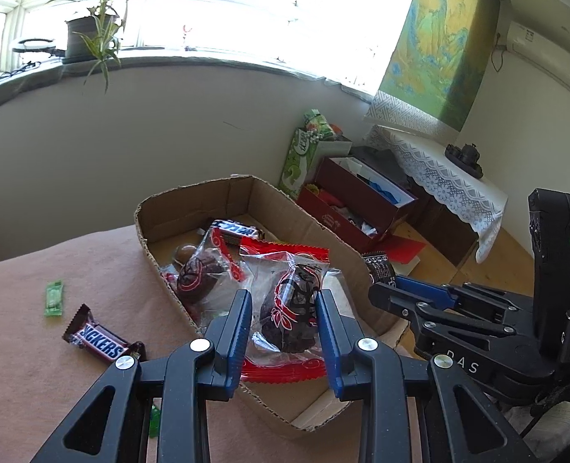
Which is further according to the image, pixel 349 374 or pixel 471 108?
pixel 471 108

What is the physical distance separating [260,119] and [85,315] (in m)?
0.71

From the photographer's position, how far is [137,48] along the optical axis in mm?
837

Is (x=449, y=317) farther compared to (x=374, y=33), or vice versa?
(x=374, y=33)

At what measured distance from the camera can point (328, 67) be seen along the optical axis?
5.173ft

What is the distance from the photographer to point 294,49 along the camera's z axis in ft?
4.44

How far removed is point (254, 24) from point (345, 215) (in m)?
1.23

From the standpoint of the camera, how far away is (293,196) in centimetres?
92.8

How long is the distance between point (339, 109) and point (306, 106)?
0.561ft

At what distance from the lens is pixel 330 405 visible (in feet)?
0.51

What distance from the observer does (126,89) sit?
439mm

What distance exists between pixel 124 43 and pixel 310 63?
121.1cm

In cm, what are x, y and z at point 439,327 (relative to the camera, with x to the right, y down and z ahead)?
(7.8, 4.8, 10.4)

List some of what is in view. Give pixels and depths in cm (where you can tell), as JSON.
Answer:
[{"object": "green candy", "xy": [54, 297]}, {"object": "pink tabletop", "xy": [20, 349]}, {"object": "potted plant", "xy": [90, 35]}, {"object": "red-and-clear date packet", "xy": [288, 308]}, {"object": "cardboard box", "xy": [190, 201], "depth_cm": 28.6}]

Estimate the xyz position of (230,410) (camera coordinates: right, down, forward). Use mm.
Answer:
(-44, 144, 165)

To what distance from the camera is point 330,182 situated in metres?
0.83

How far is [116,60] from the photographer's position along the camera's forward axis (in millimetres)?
290

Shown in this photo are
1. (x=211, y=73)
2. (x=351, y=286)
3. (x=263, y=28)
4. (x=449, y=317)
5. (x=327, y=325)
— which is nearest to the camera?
(x=327, y=325)
